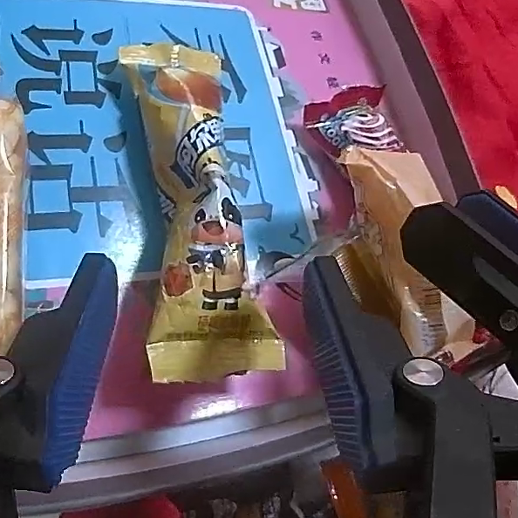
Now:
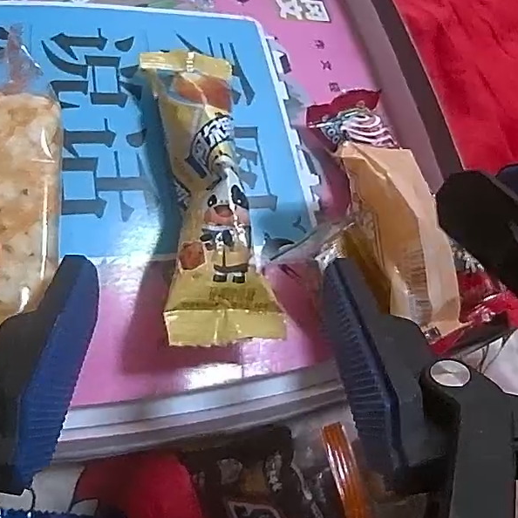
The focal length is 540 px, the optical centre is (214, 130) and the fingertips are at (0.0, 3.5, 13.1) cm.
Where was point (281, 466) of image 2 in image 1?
[280, 509]
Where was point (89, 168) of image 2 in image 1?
[62, 177]
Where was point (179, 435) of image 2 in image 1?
[166, 481]
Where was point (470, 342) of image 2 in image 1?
[483, 362]
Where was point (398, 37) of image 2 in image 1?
[403, 29]
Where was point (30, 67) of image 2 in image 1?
out of view
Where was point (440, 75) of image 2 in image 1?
[446, 70]
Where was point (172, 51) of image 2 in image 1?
[154, 43]
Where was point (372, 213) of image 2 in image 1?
[379, 225]
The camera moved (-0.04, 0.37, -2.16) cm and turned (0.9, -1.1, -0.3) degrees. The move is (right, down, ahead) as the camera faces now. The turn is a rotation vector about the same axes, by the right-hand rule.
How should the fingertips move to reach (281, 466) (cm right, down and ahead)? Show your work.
Match in image 1: (280, 509)
Lens distortion: too large to triangulate
Depth ~ 14.1 cm
Right of the camera ~ 2.0 cm
Down from the camera ~ 10.3 cm
From the fingertips = (right, down, depth) - fingertips = (2.0, 10.3, 14.1) - (0.0, 3.5, 13.1) = (2.0, 6.8, 1.0) cm
Would closing now pinch that exact spot? no
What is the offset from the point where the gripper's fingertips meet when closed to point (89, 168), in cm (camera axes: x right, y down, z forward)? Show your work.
Match in image 1: (62, 177)
Lens distortion: small
Corrected for the turn = (62, 177) rotated by (-0.9, 1.1, 0.3) degrees = (73, 185)
Disparity in y = 185 - 168 = 17 px
Pixels from centre = 185 - 130 = 55 px
Depth = (focal length * move down - pixels from centre * move ahead) / disparity = (540 * 0.37 - 55 * (-2.16)) / 17 = (199.8 - (-118.8)) / 17 = 318.6 / 17 = 18.7 cm
Right of the camera ~ -4.5 cm
Down from the camera ~ 1.4 cm
From the fingertips = (right, down, depth) - fingertips = (-4.5, 1.4, 18.7) - (0.0, 3.5, 13.1) = (-4.5, -2.1, 5.6) cm
Would closing now pinch that exact spot? no
